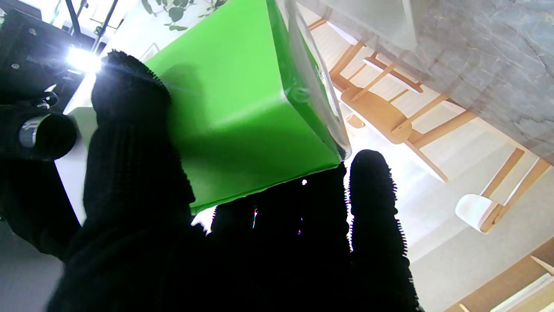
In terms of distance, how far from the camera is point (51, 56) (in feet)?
0.56

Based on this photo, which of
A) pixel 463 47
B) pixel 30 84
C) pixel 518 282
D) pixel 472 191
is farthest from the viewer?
pixel 472 191

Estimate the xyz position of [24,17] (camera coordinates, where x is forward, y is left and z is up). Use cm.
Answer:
(15.2, 16.4, 9.4)

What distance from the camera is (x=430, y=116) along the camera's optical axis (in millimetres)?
427

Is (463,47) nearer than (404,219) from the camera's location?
Yes

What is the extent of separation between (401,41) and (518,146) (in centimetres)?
26.7

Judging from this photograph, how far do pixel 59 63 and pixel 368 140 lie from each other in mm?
450

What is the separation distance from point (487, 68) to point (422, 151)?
0.17 metres

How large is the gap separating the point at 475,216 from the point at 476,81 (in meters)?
0.19

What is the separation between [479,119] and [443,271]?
0.26m

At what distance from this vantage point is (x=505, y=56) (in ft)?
0.77

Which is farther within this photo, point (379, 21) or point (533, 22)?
point (379, 21)

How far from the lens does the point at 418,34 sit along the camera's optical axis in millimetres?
322

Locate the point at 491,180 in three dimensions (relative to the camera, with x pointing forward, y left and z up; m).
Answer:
(0.353, -0.334, -0.033)

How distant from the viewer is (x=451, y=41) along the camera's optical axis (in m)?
0.28

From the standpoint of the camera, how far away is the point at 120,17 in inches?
41.17

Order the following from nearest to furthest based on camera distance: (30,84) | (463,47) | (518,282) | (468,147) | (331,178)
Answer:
(331,178) < (30,84) < (463,47) < (518,282) < (468,147)

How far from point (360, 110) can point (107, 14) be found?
113.7 centimetres

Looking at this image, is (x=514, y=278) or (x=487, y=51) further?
(x=514, y=278)

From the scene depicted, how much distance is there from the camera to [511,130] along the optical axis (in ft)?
1.12

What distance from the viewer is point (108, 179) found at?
5.8 cm

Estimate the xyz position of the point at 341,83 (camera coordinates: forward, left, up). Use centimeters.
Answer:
(54.5, -16.3, 17.4)

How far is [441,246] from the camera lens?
1.139 ft
